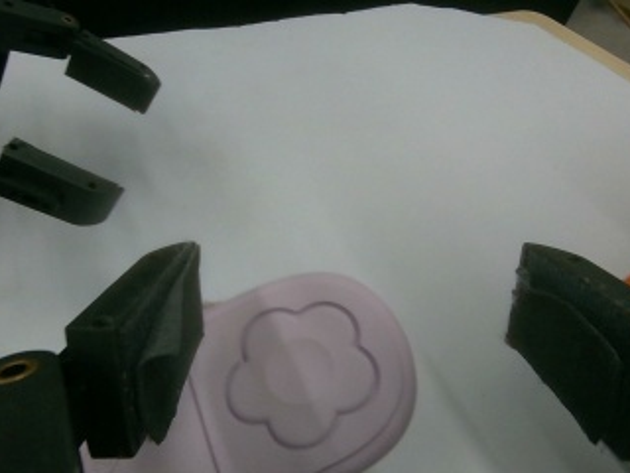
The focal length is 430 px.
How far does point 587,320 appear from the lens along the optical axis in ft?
0.247

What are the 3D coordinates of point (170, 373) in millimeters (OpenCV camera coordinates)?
(-26, 24, 76)

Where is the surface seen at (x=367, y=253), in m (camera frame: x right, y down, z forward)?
(0.026, 0.008, 0.214)

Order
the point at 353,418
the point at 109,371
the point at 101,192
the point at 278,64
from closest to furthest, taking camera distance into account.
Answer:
the point at 109,371 → the point at 353,418 → the point at 101,192 → the point at 278,64

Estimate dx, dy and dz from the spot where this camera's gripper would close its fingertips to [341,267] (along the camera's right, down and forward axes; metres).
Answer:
(0.004, 0.006, 0.095)

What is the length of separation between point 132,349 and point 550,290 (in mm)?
77

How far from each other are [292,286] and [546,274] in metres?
0.062

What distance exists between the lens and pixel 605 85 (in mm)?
342

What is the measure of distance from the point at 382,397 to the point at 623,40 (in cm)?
218.1

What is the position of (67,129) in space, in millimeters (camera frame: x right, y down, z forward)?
(-148, -64, 255)

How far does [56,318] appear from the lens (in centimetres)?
17.9

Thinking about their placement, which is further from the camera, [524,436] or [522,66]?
[522,66]

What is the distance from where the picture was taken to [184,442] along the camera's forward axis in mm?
96

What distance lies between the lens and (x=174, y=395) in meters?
0.077

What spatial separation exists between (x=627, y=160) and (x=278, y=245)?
24.0 centimetres

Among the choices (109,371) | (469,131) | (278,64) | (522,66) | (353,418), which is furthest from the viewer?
(522,66)

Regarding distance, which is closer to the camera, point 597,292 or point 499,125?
point 597,292

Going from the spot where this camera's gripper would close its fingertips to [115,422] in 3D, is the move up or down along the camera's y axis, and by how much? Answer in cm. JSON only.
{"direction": "down", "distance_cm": 2.0}

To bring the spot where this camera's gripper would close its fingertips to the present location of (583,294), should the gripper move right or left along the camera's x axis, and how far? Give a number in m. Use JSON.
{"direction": "right", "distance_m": 0.039}

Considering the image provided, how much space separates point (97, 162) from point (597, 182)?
0.299 metres

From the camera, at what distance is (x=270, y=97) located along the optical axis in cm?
29.2

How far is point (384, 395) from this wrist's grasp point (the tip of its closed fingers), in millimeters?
32

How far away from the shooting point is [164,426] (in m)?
0.074

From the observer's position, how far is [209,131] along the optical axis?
264mm

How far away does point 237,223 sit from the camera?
21.9cm

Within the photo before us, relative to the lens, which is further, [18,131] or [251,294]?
[18,131]
